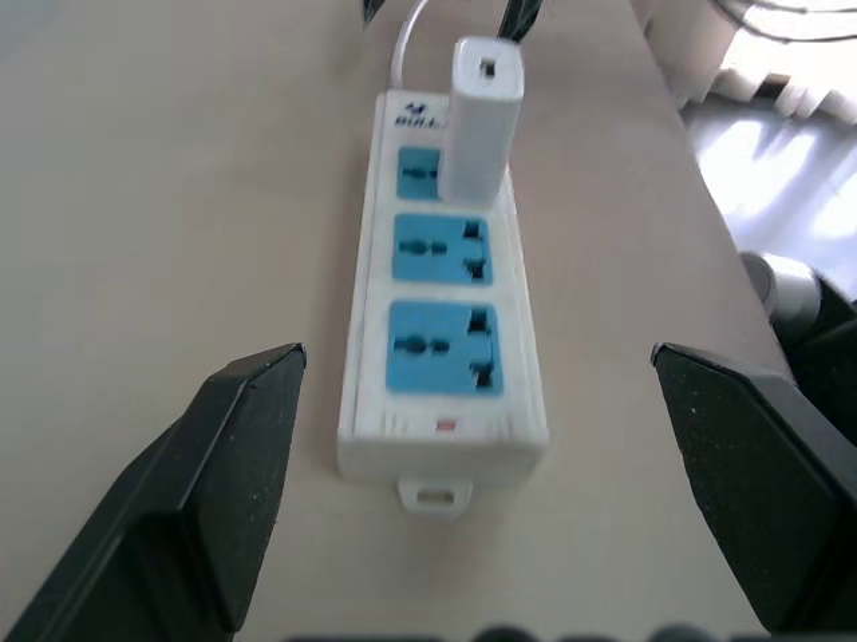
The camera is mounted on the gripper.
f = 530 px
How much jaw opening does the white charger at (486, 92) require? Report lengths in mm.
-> 21 millimeters
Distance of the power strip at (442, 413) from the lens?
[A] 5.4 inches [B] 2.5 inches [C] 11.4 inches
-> [A] 5.4 inches
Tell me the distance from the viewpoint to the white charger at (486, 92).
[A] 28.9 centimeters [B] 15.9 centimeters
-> [B] 15.9 centimeters
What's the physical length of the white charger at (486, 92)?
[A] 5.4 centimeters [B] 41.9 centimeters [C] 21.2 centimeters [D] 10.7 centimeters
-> [A] 5.4 centimeters
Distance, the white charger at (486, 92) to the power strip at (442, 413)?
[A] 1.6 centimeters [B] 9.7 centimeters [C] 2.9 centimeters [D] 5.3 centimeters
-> [B] 9.7 centimeters
